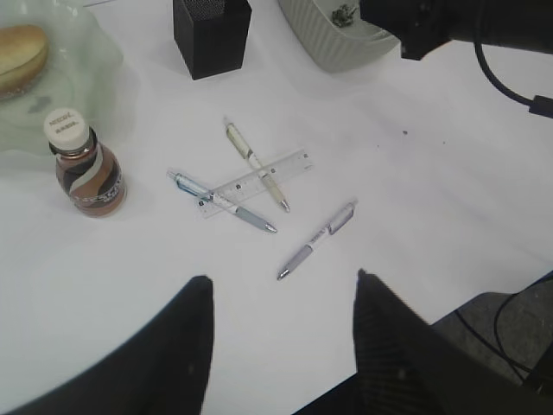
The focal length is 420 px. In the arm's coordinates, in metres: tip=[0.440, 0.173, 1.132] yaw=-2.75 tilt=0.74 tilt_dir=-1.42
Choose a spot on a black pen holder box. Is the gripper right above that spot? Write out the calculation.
Black pen holder box: at (210, 28)
Going straight down, the gripper lands at: (207, 336)
Gap right in the picture ≈ -0.023 m
Gap up in the picture ≈ 0.332 m
Picture right, in the arm's axes = (cos(yaw), sin(yaw)) = (cos(-2.75), sin(-2.75)) = (-0.924, -0.382)
Picture up, in the arm's axes = (-sin(yaw), cos(yaw)) = (0.382, -0.924)
Move = gap right · picture right + gap up · picture up = -0.023 · (-0.924, -0.382) + 0.332 · (0.382, -0.924) = (0.148, -0.298) m
New position = tip + move = (0.440, 0.173) + (0.148, -0.298) = (0.588, -0.125) m
Distance to move = √(0.148² + (-0.298)²) = 0.333 m
Lined up (within 0.02 m)? 0.333 ≥ 0.02, so no
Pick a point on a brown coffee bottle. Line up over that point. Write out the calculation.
Brown coffee bottle: at (87, 170)
Going straight down, the gripper lands at: (207, 336)
Gap right in the picture ≈ -0.122 m
Gap up in the picture ≈ 0.138 m
Picture right, in the arm's axes = (cos(yaw), sin(yaw)) = (cos(-2.75), sin(-2.75)) = (-0.924, -0.382)
Picture up, in the arm's axes = (-sin(yaw), cos(yaw)) = (0.382, -0.924)
Move = gap right · picture right + gap up · picture up = -0.122 · (-0.924, -0.382) + 0.138 · (0.382, -0.924) = (0.165, -0.081) m
New position = tip + move = (0.440, 0.173) + (0.165, -0.081) = (0.605, 0.092) m
Distance to move = √(0.165² + (-0.081)²) = 0.184 m
Lined up before moving (within 0.02 m)? 0.184 ≥ 0.02, so no
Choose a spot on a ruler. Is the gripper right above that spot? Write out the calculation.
Ruler: at (285, 169)
Going straight down, the gripper lands at: (207, 336)
Gap right in the picture ≈ 0.087 m
Gap up in the picture ≈ 0.206 m
Picture right, in the arm's axes = (cos(yaw), sin(yaw)) = (cos(-2.75), sin(-2.75)) = (-0.924, -0.382)
Picture up, in the arm's axes = (-sin(yaw), cos(yaw)) = (0.382, -0.924)
Move = gap right · picture right + gap up · picture up = 0.087 · (-0.924, -0.382) + 0.206 · (0.382, -0.924) = (-0.002, -0.224) m
New position = tip + move = (0.440, 0.173) + (-0.002, -0.224) = (0.438, -0.051) m
Distance to move = √((-0.002)² + (-0.224)²) = 0.224 m
Lined up (within 0.02 m)? 0.224 ≥ 0.02, so no
